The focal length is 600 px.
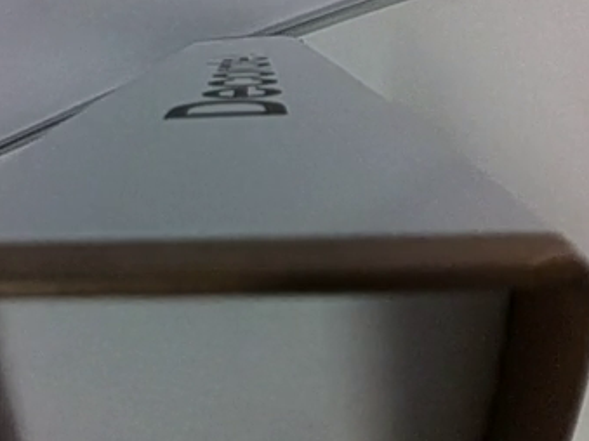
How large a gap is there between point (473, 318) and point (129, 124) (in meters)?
0.05

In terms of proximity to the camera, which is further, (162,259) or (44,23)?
(44,23)

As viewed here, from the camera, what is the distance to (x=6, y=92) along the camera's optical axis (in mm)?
764

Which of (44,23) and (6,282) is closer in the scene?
(6,282)

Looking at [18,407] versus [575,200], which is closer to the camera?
[18,407]

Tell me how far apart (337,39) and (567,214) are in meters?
0.28

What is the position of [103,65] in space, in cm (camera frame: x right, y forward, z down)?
(-23.8, 70.5, -19.4)

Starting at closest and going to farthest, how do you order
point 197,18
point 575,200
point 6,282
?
point 6,282 < point 575,200 < point 197,18

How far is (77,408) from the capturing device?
1.67 inches

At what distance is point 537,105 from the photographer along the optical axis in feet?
1.36

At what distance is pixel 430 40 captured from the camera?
493mm

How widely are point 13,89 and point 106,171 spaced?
81.5cm

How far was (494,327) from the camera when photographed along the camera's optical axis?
0.139 feet

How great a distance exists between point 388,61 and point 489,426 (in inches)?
19.26

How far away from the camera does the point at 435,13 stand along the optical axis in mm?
503

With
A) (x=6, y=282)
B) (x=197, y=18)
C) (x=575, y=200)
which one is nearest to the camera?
(x=6, y=282)

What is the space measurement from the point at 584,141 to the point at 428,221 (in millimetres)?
396

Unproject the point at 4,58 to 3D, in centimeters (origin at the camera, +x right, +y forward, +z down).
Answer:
(-37.7, 69.7, -21.1)

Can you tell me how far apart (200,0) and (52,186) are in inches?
23.81

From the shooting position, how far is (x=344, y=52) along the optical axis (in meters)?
0.54

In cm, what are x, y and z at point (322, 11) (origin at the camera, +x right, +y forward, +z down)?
(3.0, 59.0, -21.5)

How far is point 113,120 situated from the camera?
7.9 centimetres

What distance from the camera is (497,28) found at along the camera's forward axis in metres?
0.46
